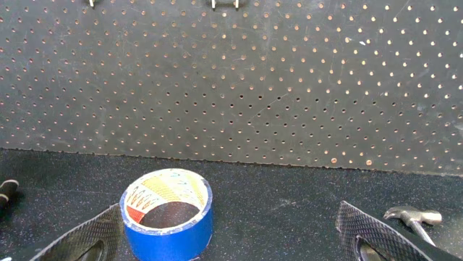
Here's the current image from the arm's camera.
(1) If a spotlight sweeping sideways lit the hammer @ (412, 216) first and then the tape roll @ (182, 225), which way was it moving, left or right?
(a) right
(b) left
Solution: b
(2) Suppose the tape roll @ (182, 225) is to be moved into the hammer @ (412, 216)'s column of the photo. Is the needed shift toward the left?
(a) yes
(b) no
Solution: b
